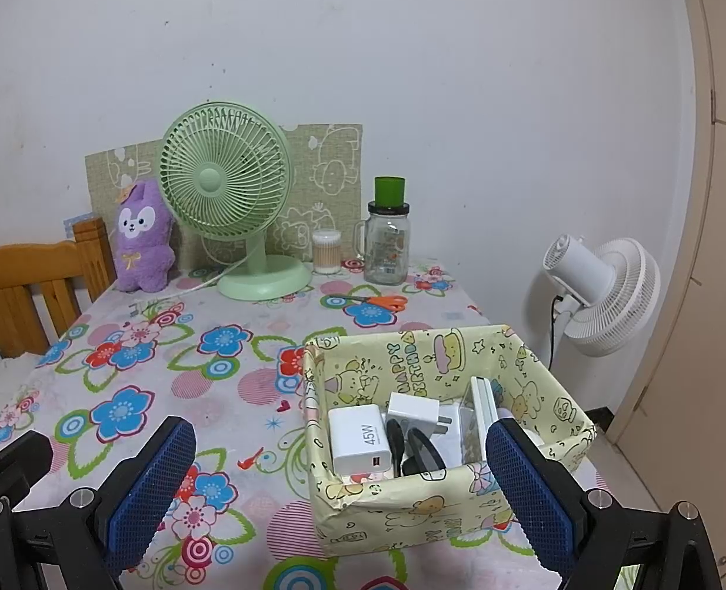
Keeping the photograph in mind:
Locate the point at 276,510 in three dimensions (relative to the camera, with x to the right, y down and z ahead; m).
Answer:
(-0.067, 0.172, 0.248)

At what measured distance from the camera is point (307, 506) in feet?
0.832

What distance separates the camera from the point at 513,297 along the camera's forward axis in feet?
2.855

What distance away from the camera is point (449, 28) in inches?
22.85

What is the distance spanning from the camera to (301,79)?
0.598 m

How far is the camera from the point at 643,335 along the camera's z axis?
3.275 ft

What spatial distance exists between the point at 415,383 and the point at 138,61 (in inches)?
30.17

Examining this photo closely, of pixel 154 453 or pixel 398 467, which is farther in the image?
pixel 398 467

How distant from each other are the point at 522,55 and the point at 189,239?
0.831 metres

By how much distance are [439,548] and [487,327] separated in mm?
201

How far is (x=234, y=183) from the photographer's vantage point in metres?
0.458

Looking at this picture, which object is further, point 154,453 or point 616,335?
point 616,335

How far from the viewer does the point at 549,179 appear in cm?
74.9

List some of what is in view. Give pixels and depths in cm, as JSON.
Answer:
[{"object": "white plug adapter", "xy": [413, 409], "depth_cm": 30.1}, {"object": "purple plush", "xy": [143, 237], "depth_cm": 57.9}, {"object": "yellow cartoon-print box", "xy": [384, 516], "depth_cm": 18.3}, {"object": "cotton-swab tub", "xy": [326, 252], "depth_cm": 67.3}, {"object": "white floor fan", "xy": [608, 296], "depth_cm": 64.7}, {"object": "green lid", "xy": [389, 192], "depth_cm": 58.4}]

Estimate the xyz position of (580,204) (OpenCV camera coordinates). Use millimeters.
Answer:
(556, -237, 784)

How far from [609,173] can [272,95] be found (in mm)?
831

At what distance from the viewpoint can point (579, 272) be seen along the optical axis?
2.156 feet

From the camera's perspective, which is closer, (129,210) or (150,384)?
(150,384)
